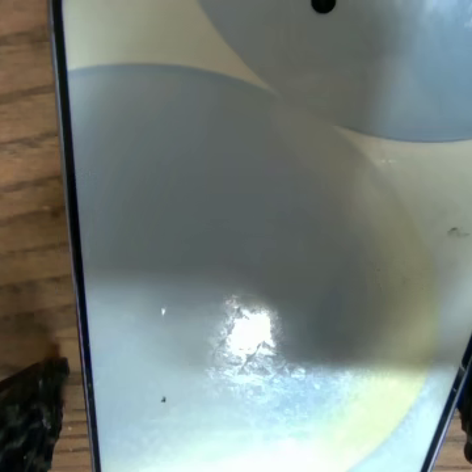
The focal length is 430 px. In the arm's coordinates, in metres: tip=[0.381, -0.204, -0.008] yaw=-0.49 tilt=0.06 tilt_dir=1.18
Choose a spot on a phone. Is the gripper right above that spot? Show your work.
Phone: pixel (310, 138)
Where the gripper would land: (261, 387)
Offset right in the image ≈ 0.008 m
Offset up in the image ≈ 0.055 m
Image right, in the arm's axes = (cos(yaw), sin(yaw)) = (cos(-0.49), sin(-0.49)) = (0.882, -0.471)
Image up, in the arm's axes = (-sin(yaw), cos(yaw)) = (0.471, 0.882)
Move = offset right × image right + offset up × image up = 0.008 × (0.882, -0.471) + 0.055 × (0.471, 0.882) = (0.033, 0.045) m
Goal = tip + move = (0.381, -0.204) + (0.033, 0.045) = (0.414, -0.159) m
Distance to move = √(0.033² + 0.045²) = 0.056 m
Lined up (within 0.02 m)? 0.056 ≥ 0.02, so no
